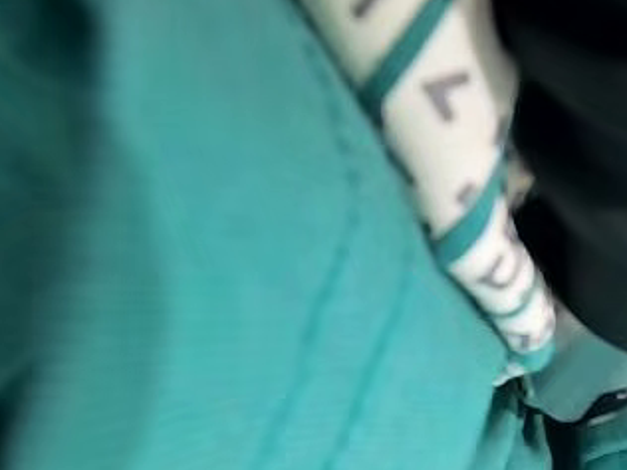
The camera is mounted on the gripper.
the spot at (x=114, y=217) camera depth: 5cm
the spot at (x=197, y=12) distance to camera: 5cm
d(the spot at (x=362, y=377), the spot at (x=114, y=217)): 3cm
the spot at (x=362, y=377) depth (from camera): 7cm
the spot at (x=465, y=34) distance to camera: 6cm
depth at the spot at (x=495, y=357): 7cm
